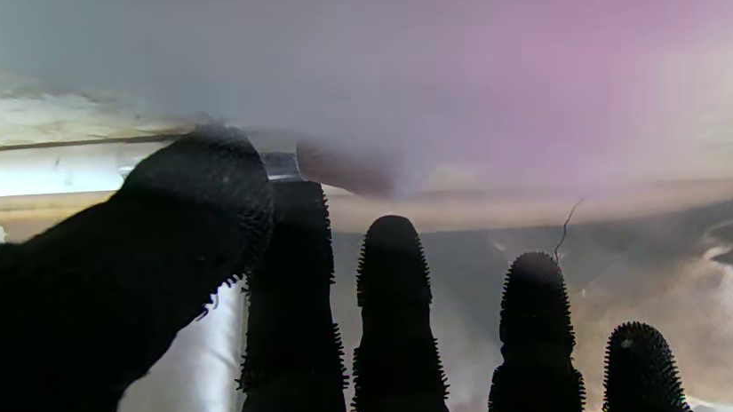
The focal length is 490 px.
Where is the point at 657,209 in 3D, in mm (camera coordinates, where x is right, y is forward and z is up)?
(226, 352, -2)

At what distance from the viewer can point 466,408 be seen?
1.178 feet

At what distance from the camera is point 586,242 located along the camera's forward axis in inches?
14.17

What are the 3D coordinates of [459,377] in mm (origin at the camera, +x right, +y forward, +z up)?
(72, 364, -132)

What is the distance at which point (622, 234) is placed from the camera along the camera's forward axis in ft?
1.16

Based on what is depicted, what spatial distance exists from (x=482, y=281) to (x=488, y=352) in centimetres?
5.4

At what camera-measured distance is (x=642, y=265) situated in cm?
34.7

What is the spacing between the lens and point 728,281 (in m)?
0.33

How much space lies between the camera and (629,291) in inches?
13.63

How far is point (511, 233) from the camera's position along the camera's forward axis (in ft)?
1.23

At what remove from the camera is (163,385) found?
0.42m

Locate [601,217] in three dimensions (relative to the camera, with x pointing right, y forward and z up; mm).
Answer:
(184, 360, -9)

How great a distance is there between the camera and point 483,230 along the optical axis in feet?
1.25

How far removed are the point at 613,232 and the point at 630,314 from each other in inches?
2.51
